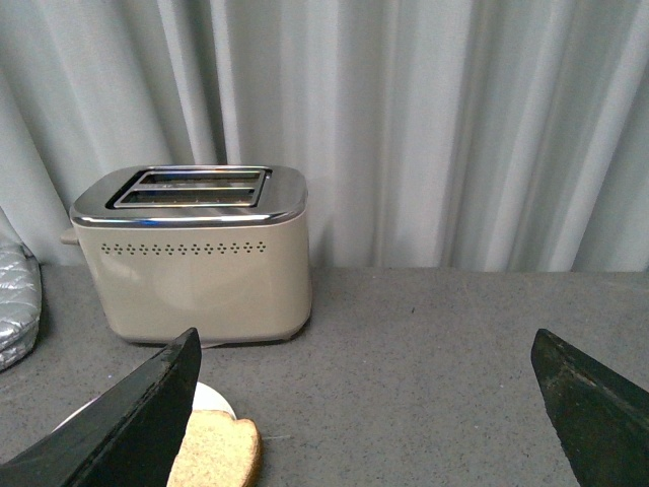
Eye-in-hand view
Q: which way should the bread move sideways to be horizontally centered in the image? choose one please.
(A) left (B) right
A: (B)
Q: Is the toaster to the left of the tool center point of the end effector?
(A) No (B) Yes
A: (B)
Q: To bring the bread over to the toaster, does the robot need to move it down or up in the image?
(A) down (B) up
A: (B)
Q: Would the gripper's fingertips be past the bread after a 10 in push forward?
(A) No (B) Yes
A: (B)
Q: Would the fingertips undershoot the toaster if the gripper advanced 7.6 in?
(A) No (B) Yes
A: (B)
